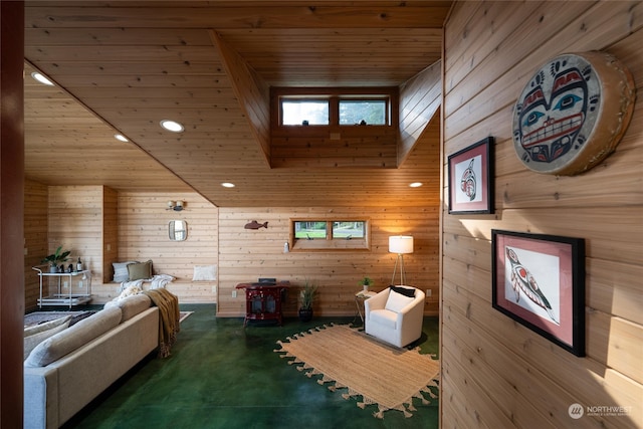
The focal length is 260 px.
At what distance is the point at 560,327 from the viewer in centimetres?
76

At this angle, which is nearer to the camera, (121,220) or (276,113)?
(276,113)

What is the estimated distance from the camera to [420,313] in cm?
379

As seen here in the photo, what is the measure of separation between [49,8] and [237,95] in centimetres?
115

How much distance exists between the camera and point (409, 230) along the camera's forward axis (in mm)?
4844

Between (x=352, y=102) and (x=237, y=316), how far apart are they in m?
4.13

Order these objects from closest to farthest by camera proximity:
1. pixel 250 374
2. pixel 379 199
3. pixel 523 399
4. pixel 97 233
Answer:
pixel 523 399 < pixel 250 374 < pixel 379 199 < pixel 97 233

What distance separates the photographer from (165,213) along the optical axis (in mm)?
5680

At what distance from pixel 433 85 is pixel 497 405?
2.35m

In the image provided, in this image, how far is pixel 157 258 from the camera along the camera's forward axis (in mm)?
5672

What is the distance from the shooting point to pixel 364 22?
1571 millimetres

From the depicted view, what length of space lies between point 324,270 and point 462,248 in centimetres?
366

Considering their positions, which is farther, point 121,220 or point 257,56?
point 121,220

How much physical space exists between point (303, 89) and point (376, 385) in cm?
351

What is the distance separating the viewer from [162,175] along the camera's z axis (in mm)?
4902

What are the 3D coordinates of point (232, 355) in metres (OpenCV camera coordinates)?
(-1.20, 1.90, 3.48)

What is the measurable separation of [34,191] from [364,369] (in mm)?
6883

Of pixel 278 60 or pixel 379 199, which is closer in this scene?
pixel 278 60

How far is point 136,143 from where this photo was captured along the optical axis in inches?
110

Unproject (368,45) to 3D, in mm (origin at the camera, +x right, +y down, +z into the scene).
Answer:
(390, -1408, 2146)

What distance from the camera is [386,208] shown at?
4793mm

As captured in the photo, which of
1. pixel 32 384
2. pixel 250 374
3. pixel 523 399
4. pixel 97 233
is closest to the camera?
pixel 523 399

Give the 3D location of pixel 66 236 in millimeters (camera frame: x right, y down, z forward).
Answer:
(-5306, 460, 5359)
